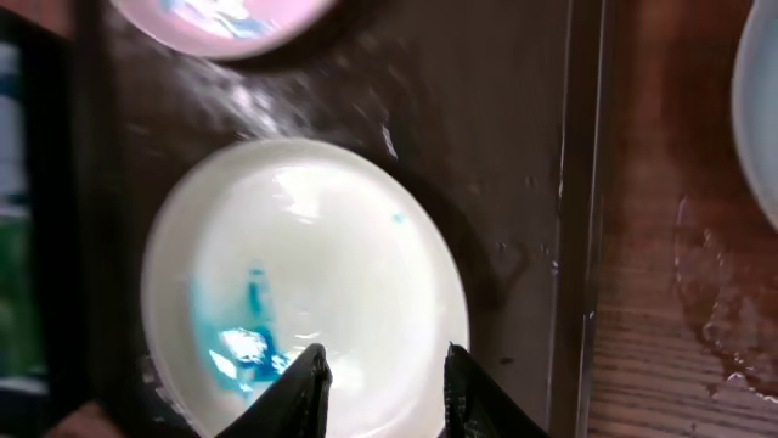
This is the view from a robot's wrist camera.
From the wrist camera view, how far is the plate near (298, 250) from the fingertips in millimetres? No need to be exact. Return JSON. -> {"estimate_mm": 132}
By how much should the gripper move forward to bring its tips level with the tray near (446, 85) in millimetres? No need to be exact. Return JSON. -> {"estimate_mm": 127}
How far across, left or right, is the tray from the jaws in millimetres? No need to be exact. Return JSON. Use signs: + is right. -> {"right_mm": 29}
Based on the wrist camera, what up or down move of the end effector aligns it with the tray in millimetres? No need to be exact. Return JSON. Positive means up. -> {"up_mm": 50}
